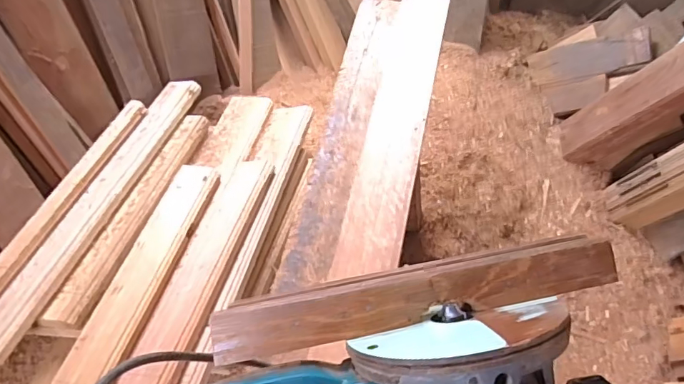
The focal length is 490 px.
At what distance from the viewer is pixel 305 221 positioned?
2.886 ft

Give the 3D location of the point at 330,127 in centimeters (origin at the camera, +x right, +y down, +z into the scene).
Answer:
(-2.1, -12.5, 95.5)

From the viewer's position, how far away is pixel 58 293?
0.883 m

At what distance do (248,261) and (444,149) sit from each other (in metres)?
0.764

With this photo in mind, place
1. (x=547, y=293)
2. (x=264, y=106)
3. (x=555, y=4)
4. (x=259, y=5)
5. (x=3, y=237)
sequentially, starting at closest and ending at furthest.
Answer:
(x=547, y=293) → (x=3, y=237) → (x=264, y=106) → (x=259, y=5) → (x=555, y=4)

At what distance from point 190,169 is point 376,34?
483mm

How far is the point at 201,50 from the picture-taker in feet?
3.985

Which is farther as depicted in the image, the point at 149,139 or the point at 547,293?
the point at 149,139

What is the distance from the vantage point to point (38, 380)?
863 millimetres

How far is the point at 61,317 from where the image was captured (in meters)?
0.862

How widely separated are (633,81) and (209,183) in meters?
1.113

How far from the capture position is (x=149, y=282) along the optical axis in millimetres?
884

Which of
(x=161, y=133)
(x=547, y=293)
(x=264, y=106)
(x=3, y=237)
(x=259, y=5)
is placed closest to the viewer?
(x=547, y=293)

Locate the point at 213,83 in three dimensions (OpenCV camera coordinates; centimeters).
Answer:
(-32.2, -27.6, 126.9)

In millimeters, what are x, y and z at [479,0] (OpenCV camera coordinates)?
(439, -613, 1536)

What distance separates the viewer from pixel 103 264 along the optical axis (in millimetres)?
919

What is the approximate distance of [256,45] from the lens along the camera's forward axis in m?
1.416

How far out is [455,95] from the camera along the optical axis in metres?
1.545

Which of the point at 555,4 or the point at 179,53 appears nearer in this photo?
the point at 179,53

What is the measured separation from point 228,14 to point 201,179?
1.690 feet

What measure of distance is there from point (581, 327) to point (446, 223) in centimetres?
45.0

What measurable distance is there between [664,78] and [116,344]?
1.335 metres

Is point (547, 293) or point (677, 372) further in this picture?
point (677, 372)
